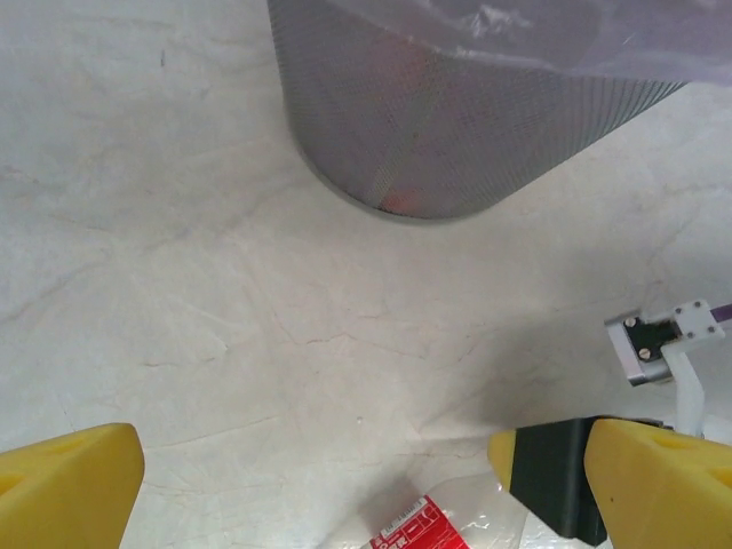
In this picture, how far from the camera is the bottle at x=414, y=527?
27.5 cm.
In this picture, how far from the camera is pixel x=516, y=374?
33.4 cm.
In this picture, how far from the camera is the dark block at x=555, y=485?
22.4 cm.
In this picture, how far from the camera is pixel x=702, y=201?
38.5 cm.
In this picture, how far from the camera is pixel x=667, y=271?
36.8 cm.
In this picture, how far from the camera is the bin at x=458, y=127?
19.6 cm.
